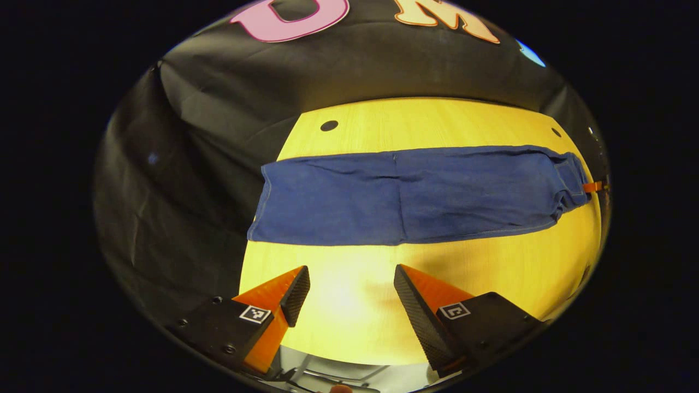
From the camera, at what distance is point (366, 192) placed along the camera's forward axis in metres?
0.27

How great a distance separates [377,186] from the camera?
0.870 feet

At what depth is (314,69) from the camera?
0.886 ft

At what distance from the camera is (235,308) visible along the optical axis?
2.24 inches

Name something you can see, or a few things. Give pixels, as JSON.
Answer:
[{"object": "cuffs", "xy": [267, 202]}]

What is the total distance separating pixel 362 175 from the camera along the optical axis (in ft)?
0.91

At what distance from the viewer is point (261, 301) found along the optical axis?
75 millimetres

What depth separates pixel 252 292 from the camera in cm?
8.3
